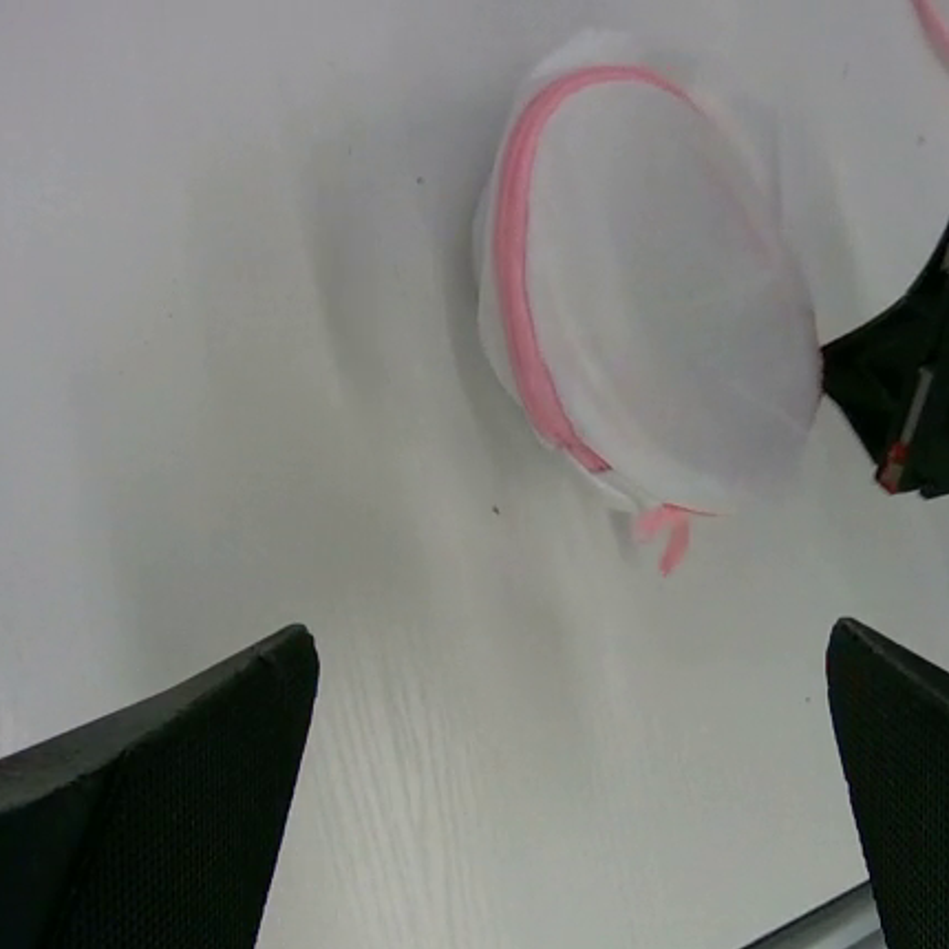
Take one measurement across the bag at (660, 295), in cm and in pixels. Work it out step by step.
Physical size ~ 16.3 cm
Endpoints: (520, 88), (789, 487)
Apparent size = sqrt((789 - 520)**2 + (487 - 88)**2) = 481 px
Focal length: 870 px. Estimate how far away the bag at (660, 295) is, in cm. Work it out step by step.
Depth = focal length * physical size / apparent size = 870 * 16.3 / 481 = 29.5 cm
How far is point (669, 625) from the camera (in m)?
0.377
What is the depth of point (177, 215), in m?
0.298
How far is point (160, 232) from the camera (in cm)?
29.4
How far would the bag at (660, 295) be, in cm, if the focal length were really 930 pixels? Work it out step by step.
Depth = focal length * physical size / apparent size = 930 * 16.3 / 481 = 31.5 cm
